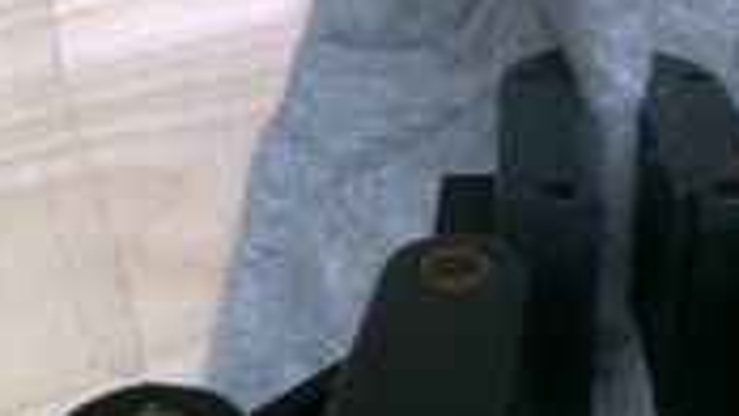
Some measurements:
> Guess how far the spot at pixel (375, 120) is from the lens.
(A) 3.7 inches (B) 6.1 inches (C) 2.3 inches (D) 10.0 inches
(B)
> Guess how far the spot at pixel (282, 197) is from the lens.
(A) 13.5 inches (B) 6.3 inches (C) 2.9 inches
(B)
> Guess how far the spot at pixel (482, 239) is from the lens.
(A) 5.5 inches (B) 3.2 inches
(B)
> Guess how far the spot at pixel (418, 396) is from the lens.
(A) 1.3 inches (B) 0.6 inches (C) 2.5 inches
(C)
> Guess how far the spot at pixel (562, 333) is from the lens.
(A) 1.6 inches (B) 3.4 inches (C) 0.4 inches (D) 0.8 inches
(B)
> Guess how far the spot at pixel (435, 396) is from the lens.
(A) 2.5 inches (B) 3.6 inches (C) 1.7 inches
(A)
